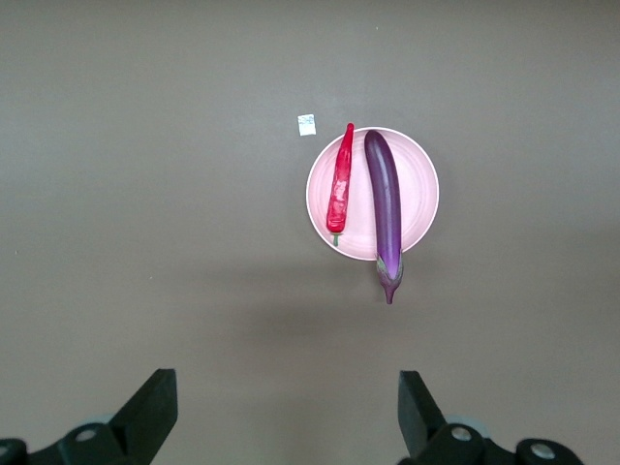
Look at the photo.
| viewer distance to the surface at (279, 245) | 60.0cm |
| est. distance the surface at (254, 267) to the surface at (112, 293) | 24.1cm |
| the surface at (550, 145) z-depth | 56.6cm |
